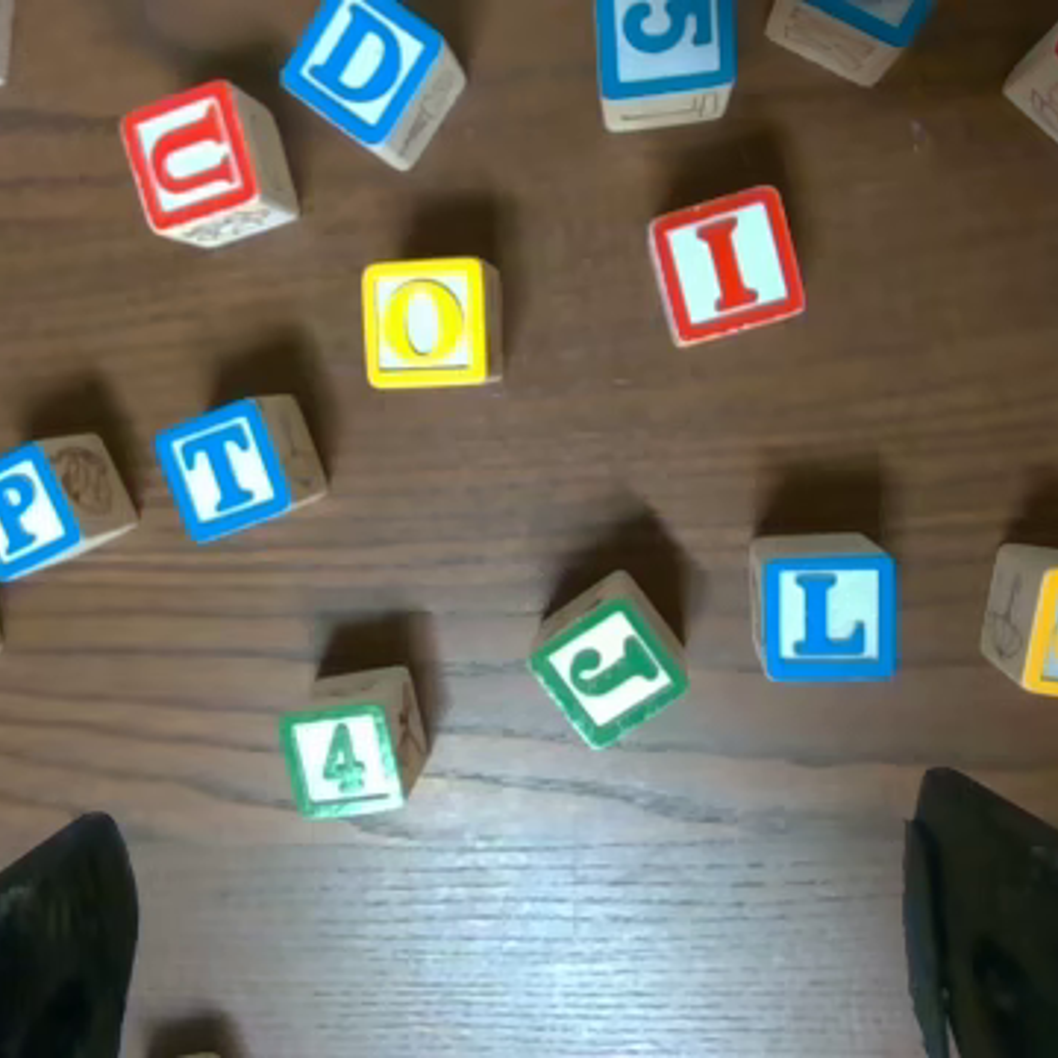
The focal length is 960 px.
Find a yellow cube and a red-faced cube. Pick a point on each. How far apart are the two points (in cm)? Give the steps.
Yellow cube: pixel (433, 342), depth ≈ 23.0 cm
Red-faced cube: pixel (721, 248), depth ≈ 21.6 cm
Difference across the image ≈ 6.9 cm
Depth difference = 23.0 - 21.6 = 1.4 cm
Total distance = √(difference across the image² + depth difference²) = √(6.9² + 1.4²) = 7.0 cm
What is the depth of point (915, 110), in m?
0.23
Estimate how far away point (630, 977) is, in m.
0.28
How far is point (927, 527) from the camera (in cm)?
24.8
